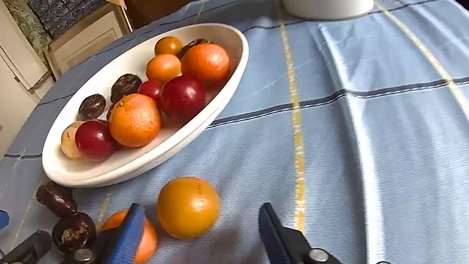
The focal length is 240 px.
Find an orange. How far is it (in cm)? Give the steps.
Position in the image: (136, 119)
Edge pixels: (134, 93), (134, 147)
Span in pixels = 147 − 93 = 54 px
Actual span ≈ 4.5 cm
Distance from the camera = focal length × actual span ÷ span in pixels = 240 × 4.5 ÷ 54 = 20.0 cm
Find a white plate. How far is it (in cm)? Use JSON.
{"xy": [136, 163], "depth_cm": 15.3}
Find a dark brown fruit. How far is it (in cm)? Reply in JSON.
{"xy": [92, 106], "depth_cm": 27.7}
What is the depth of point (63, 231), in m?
0.165
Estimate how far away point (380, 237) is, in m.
0.096
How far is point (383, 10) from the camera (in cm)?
21.8
